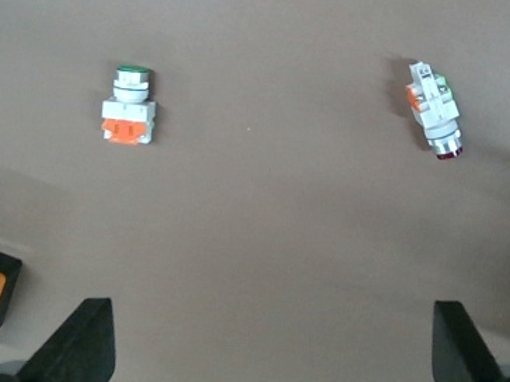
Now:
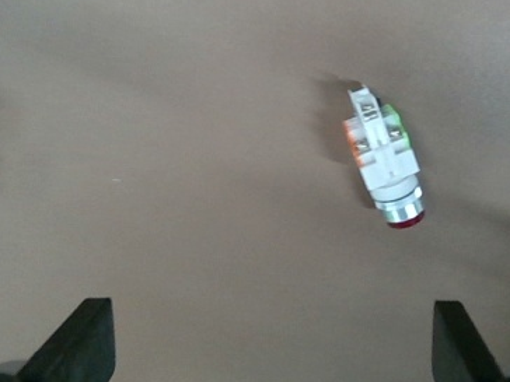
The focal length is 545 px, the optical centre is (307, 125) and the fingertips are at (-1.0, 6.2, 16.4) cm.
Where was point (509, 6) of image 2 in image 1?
out of view
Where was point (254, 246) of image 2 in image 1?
[340, 177]
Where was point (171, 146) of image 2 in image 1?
[286, 104]
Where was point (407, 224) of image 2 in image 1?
[449, 156]
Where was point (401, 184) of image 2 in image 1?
[446, 126]
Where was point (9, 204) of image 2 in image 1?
[174, 145]
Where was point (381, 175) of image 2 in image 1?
[433, 117]
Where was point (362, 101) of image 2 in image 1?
[419, 68]
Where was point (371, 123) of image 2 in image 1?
[427, 82]
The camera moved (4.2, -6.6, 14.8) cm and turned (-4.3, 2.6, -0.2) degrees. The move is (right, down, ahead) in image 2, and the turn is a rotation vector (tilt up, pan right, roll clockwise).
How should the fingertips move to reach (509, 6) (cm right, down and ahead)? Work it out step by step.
In image 1: out of view, so can't triangulate
Depth ≈ 31.4 cm
Right of the camera = (x − centre x) × depth / focal length = (509 − 307) × 31.4 / 545 = 11.6 cm
Down from the camera = (y − centre y) × depth / focal length = (6 − 125) × 31.4 / 545 = -6.9 cm
From the fingertips = (right, down, depth) − fingertips = (11.6, -6.9, 31.4) − (-1.0, 6.2, 16.4) = (12.6, -13.1, 15.0) cm
Between the fingers? no
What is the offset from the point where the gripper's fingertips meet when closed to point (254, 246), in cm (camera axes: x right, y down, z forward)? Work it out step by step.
In image 1: (340, 177)
Lens distortion: small
Corrected for the turn = (340, 177) rotated by (4.3, -2.6, 0.2) degrees = (315, 136)
Disparity in y = 136 − 246 = -110 px
Pixels from centre = 136 − 125 = 11 px
Depth = (focal length × move down − pixels from centre × move ahead) / disparity = (545 × (-6.6) − 11 × 14.8) / (-110) = (-3597 − 162.8) / (-110) = -3759.8 / (-110) = 34.2 cm
Right of the camera = (x − centre x) × depth / focal length = (254 − 307) × 34.2 / 545 = -3.3 cm
Down from the camera = (y − centre y) × depth / focal length = (246 − 125) × 34.2 / 545 = 7.6 cm
From the fingertips = (right, down, depth) − fingertips = (-3.3, 7.6, 34.2) − (-1.0, 6.2, 16.4) = (-2.3, 1.4, 17.8) cm
Between the fingers? no
